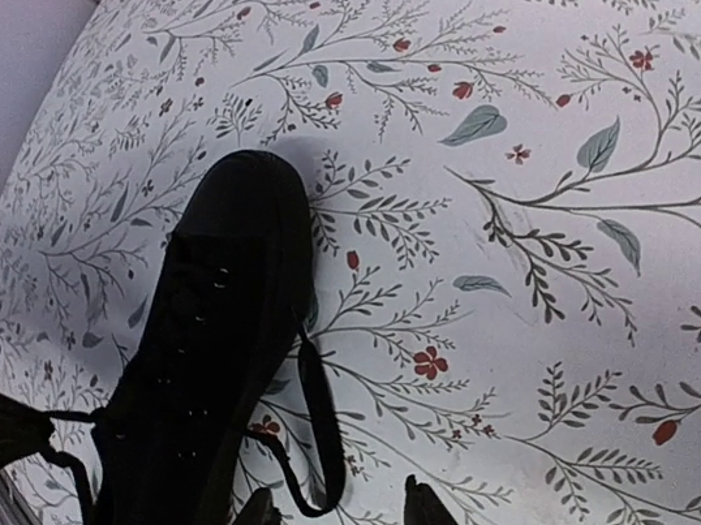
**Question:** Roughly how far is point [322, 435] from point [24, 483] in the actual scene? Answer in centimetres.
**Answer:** 33 cm

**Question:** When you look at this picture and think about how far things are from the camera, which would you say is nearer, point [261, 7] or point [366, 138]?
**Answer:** point [366, 138]

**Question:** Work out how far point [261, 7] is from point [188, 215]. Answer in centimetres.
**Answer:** 22 cm

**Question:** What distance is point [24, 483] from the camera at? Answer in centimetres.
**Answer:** 30 cm

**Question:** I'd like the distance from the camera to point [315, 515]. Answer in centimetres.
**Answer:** 18 cm

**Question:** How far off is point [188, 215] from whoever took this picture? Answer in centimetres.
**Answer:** 22 cm

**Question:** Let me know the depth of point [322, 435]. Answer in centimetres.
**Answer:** 19 cm

